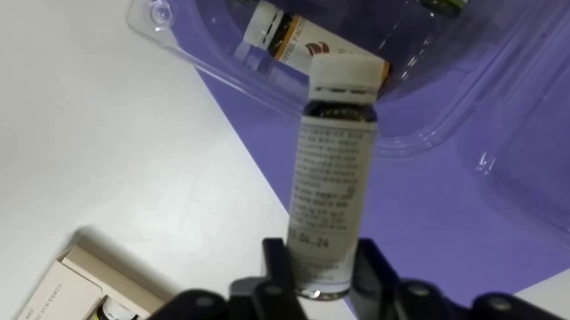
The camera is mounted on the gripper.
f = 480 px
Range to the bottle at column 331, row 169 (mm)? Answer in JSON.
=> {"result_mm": 147}
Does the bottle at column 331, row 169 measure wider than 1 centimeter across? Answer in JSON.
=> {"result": true}
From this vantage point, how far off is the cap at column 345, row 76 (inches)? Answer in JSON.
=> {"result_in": 5.6}
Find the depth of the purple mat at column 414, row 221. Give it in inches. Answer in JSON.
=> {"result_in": 11.9}
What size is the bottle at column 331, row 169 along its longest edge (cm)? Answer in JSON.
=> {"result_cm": 7.8}
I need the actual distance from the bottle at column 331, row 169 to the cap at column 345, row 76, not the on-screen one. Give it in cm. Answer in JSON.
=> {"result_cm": 2.8}
